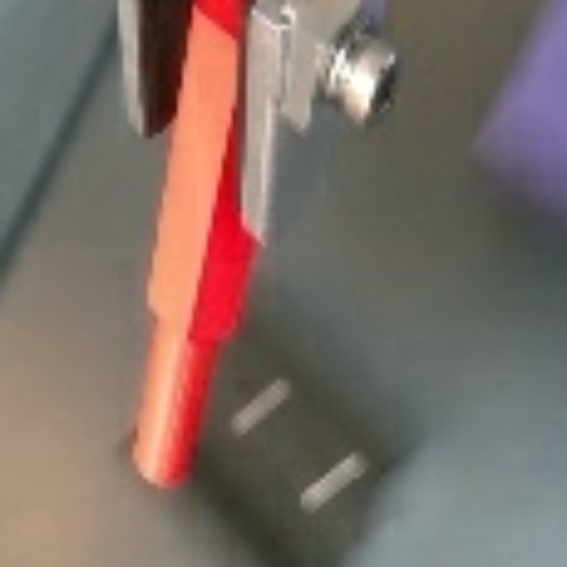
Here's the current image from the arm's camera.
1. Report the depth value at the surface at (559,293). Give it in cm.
about 39.6 cm
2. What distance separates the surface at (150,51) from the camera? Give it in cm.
about 13.7 cm
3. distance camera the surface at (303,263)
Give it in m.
about 0.437 m
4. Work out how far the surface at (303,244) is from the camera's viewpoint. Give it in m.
about 0.438 m
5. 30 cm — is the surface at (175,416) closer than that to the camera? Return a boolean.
true
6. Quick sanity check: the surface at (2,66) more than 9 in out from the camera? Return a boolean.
true
